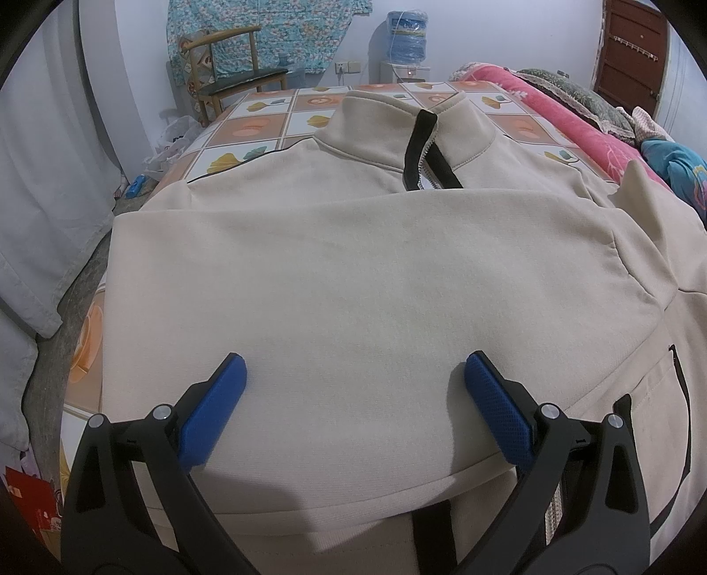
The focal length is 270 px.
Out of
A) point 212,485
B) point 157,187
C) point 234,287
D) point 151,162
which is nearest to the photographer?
point 212,485

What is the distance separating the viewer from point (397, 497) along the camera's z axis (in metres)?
0.079

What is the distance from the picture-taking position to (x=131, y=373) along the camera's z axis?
9.9 cm

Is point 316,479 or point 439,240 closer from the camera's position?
point 316,479

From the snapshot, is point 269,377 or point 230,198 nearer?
point 269,377

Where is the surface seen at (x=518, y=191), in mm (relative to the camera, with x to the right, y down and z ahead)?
(120, -66, 165)

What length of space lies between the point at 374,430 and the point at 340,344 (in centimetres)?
4.0

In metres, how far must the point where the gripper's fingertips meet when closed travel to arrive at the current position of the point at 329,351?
0.019

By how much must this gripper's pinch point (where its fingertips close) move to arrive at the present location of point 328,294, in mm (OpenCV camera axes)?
(-12, -29, 0)

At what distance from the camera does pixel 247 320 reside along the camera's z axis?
0.123 m

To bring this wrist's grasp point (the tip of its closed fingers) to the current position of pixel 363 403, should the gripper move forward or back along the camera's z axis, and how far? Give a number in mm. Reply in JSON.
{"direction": "back", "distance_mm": 28}

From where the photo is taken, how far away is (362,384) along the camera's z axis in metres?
0.107

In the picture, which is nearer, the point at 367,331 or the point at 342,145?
the point at 367,331

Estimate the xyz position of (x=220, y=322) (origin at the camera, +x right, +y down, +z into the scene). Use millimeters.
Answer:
(-66, 20, 121)

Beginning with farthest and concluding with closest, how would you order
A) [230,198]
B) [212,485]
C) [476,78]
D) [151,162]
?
1. [151,162]
2. [476,78]
3. [230,198]
4. [212,485]

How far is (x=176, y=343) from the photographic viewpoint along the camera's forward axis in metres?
0.112

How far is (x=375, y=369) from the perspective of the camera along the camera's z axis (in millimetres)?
110

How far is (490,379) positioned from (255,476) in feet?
0.325

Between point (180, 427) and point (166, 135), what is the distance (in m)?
1.805

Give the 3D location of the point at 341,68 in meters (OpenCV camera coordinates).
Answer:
(-0.094, -1.458, 1.437)

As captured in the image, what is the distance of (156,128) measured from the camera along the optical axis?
1.097 m

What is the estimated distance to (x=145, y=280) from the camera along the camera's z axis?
4.95 inches

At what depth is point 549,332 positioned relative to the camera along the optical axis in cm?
11.3

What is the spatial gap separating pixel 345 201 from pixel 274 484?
0.517ft

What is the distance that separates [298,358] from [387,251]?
69 mm

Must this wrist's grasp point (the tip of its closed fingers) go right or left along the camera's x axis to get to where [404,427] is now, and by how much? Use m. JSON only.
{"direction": "right", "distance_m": 0.020}

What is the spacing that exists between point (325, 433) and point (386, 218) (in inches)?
4.59
